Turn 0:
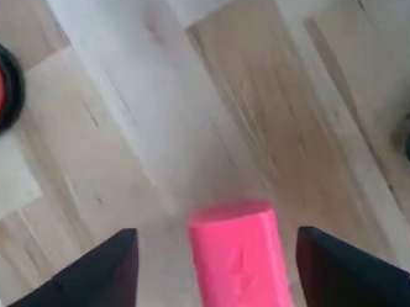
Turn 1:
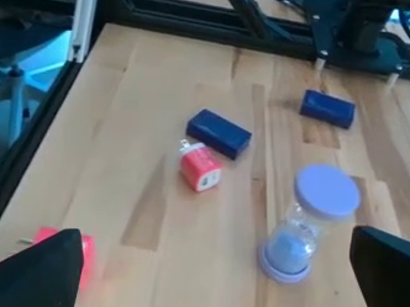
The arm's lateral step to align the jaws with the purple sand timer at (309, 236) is 7.9 centimetres to the right.
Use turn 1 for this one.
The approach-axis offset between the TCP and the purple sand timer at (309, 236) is 16.4 centimetres.
